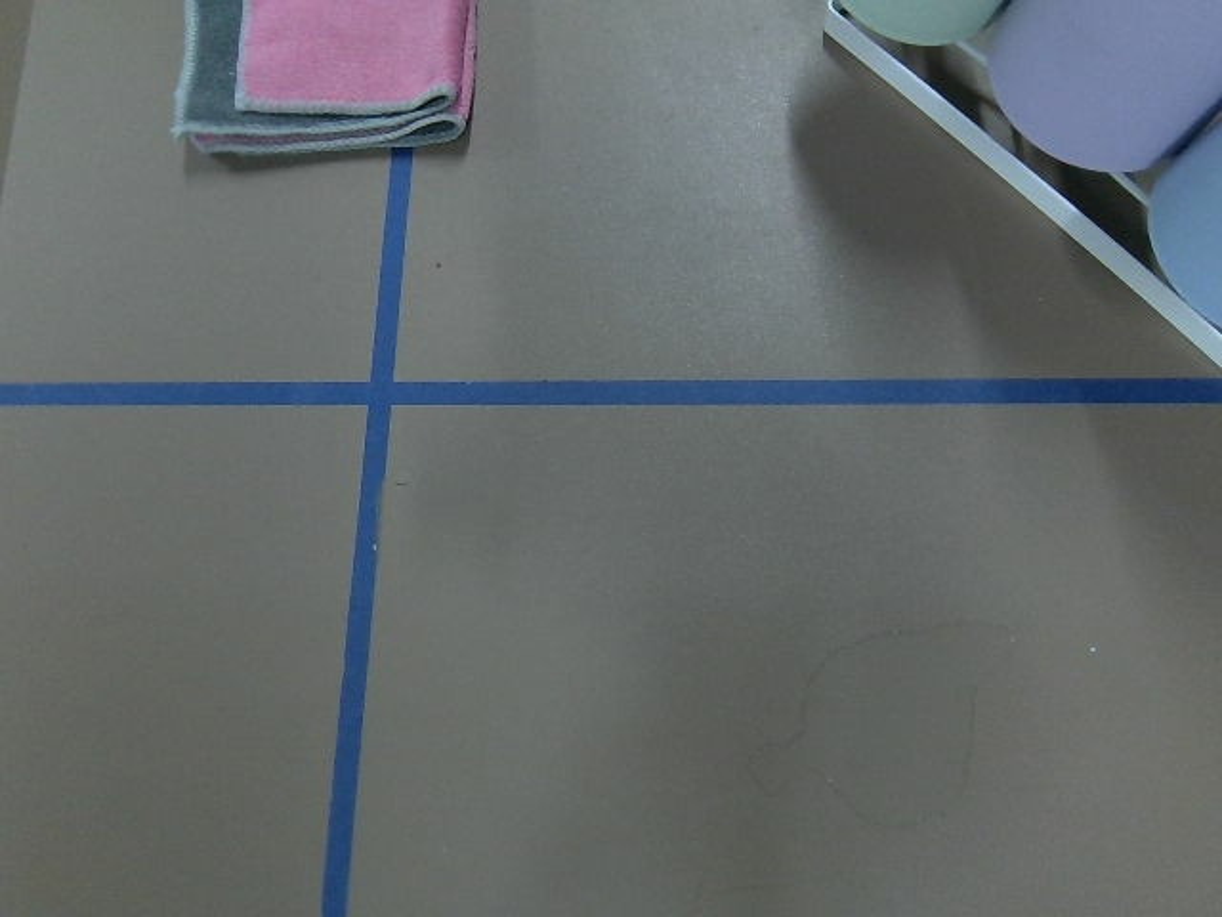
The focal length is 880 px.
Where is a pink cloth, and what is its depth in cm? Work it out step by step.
Position in the image: (316, 56)
Edge pixels: (242, 53), (473, 59)
Apparent span = √((473 - 242)² + (59 - 53)²) = 231 px
Physical span ≈ 10.5 cm
Depth = focal length · physical span / apparent span = 880 · 10.5 / 231 = 40.0 cm
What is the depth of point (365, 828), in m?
0.337
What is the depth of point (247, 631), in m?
0.356
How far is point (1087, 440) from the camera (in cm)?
33.7
